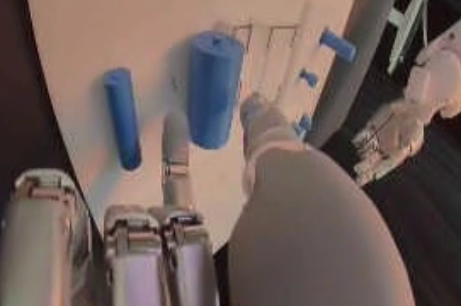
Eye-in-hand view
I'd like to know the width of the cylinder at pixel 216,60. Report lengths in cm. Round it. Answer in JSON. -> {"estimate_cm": 3}
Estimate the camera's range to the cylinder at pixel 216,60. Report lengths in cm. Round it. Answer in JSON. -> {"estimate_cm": 12}
